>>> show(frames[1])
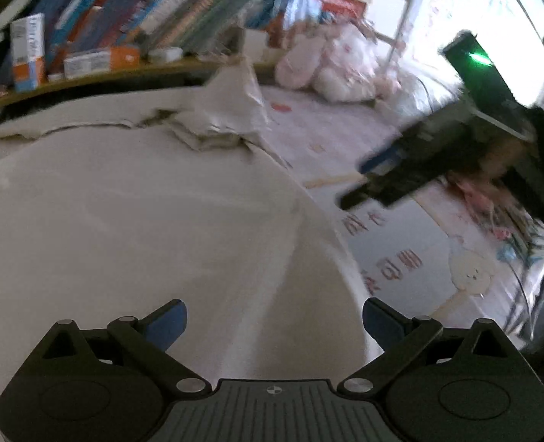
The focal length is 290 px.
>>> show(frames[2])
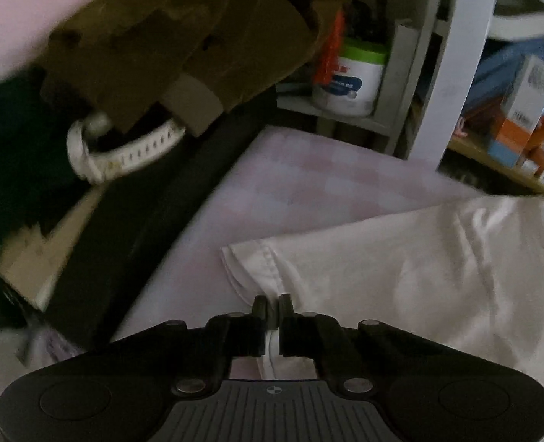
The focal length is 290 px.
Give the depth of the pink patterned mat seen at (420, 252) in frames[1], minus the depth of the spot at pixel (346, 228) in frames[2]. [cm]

10.7

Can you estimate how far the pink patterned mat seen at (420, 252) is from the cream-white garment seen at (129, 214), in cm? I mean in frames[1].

30.6

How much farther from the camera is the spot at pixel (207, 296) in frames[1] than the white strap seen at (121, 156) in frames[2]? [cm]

3.3

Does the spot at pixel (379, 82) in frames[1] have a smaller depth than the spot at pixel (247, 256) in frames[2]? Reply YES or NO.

NO

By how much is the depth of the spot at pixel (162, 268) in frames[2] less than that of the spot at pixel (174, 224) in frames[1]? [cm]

9.4

